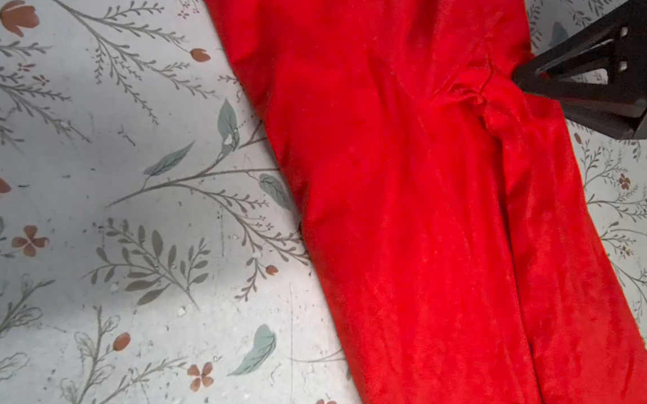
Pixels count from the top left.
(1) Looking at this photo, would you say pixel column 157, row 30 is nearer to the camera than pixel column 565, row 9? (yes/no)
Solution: Yes
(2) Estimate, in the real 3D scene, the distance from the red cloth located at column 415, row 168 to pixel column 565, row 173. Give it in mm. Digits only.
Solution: 136
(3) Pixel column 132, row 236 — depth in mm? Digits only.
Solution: 176
